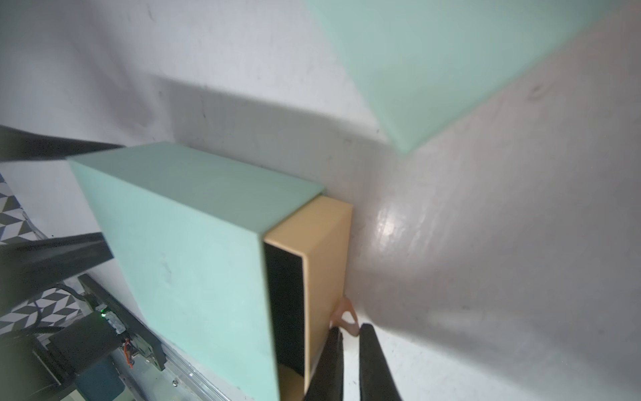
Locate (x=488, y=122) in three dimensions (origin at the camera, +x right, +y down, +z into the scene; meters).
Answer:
(0.038, -0.018, 0.053)

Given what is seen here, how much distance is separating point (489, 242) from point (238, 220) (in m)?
0.07

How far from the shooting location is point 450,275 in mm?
74

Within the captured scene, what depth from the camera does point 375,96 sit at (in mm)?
60

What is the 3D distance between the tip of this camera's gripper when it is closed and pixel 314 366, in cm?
1.7

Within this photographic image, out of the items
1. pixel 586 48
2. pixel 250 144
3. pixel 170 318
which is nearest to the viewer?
pixel 586 48

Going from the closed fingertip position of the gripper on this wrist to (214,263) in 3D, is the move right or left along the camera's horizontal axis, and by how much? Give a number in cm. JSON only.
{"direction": "left", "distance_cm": 4.2}

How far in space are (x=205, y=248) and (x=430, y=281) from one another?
0.08 meters

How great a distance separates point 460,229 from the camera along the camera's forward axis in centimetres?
6.7

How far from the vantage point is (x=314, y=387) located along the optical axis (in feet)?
0.20

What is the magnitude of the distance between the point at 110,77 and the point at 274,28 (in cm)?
10.5

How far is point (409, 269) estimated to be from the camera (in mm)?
80

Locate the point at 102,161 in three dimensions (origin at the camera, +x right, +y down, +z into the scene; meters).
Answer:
(-0.087, -0.016, 0.087)

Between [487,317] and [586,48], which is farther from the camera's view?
[487,317]

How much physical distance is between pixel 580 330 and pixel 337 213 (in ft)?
0.24

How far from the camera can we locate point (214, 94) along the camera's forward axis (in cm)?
8.6

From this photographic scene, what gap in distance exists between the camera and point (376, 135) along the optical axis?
0.214ft

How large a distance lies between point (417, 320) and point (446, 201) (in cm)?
4.7

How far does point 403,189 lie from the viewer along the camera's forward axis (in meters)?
0.07

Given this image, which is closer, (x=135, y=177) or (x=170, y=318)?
(x=135, y=177)

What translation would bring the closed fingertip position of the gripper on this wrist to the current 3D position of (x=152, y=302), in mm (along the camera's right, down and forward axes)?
(-95, -4, 21)

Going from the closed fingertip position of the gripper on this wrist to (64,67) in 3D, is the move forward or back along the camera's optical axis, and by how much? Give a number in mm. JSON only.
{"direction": "forward", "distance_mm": 34}

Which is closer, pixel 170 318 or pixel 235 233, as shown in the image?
pixel 235 233

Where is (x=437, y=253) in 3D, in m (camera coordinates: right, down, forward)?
(0.036, 0.015, 0.073)

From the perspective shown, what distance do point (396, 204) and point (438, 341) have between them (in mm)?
54

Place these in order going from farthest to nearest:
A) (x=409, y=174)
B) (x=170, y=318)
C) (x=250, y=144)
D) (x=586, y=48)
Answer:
(x=170, y=318)
(x=250, y=144)
(x=409, y=174)
(x=586, y=48)

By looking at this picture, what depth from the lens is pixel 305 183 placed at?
83 millimetres
